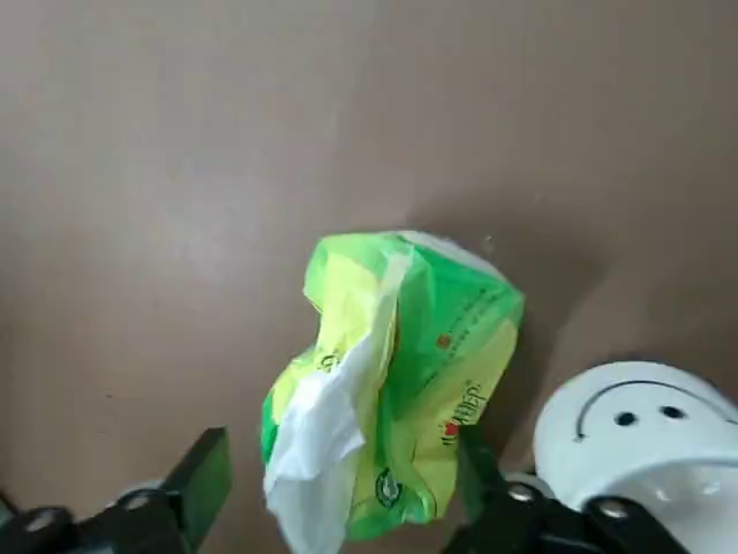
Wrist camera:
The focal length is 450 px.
Question: Compare the depth of the white mug at (x=646, y=433) and the point at (x=117, y=38). Which is farther? Answer in JSON.
Answer: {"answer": "point at (x=117, y=38)"}

Question: Which is further off, the point at (x=213, y=297) or the point at (x=491, y=271)? Answer in JSON.
Answer: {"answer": "point at (x=213, y=297)"}

Question: Quick one: the point at (x=127, y=89) or the point at (x=346, y=20), which is farther out from the camera? Answer in JSON.
Answer: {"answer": "point at (x=127, y=89)"}

Question: What's the spatial distance between the point at (x=491, y=271) and the point at (x=238, y=350), in inches? Answer in JSON.
Answer: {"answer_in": 6.0}

Question: What distance is the point at (x=45, y=487) from the camera at, in inches? Answer in JSON.
Answer: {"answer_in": 12.8}

